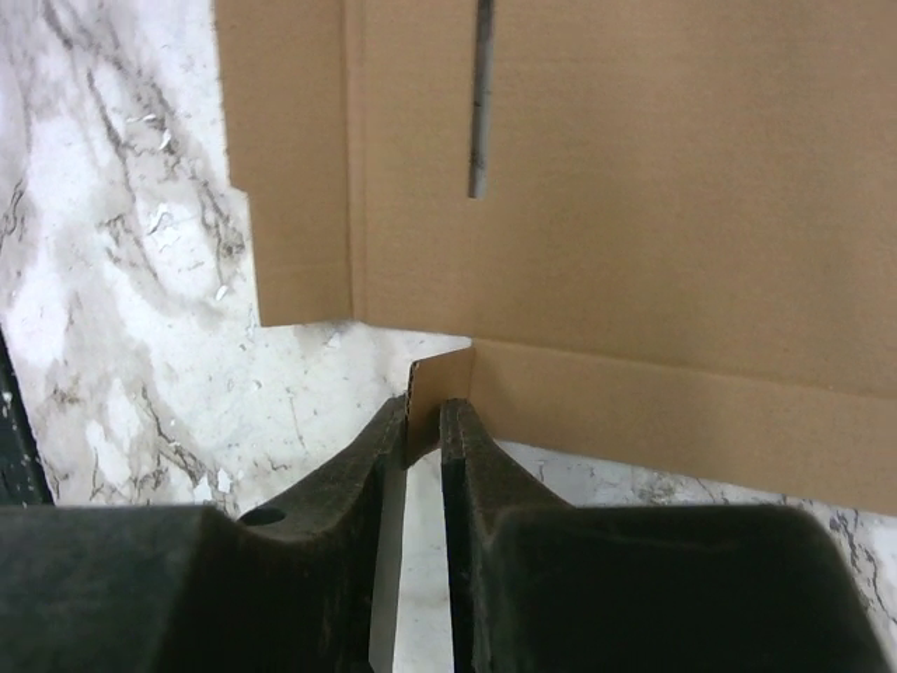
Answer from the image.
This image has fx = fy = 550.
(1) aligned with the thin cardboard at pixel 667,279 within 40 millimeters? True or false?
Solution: False.
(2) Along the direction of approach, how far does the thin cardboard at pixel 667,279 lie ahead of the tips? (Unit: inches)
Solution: 0.9 inches.
